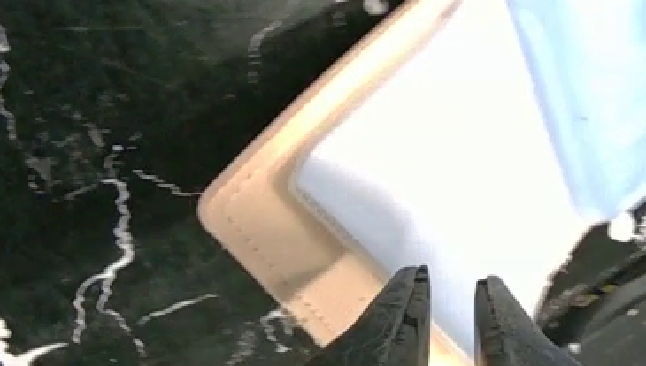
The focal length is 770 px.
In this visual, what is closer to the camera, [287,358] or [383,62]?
[383,62]

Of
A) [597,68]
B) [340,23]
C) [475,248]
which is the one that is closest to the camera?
[340,23]

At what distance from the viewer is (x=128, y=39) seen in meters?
0.138

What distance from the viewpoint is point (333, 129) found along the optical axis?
0.157m

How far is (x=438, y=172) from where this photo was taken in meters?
0.175

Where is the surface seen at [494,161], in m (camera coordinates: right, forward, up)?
(0.042, 0.181, 0.005)

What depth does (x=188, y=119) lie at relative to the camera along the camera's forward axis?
15.1 centimetres

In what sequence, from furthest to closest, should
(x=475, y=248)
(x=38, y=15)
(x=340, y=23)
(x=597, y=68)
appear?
(x=475, y=248), (x=597, y=68), (x=340, y=23), (x=38, y=15)

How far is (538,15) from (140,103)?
8.2 cm

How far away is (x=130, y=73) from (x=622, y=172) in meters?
0.129

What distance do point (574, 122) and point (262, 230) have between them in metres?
0.079

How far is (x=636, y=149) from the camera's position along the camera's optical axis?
0.196 m

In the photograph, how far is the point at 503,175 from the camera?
0.186 m

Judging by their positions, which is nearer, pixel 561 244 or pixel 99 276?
pixel 99 276

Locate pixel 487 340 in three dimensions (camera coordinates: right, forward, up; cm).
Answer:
(2.3, 10.7, -2.2)

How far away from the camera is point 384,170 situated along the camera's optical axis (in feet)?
0.550

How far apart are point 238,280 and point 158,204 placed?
30mm

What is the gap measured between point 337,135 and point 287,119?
0.034ft

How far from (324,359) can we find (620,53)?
0.114 m

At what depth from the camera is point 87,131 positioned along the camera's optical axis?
145mm

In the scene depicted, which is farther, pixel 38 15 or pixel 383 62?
pixel 383 62

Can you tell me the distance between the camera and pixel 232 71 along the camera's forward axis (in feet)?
0.489

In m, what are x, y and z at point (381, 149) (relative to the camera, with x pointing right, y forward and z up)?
(0.013, 0.164, 0.007)
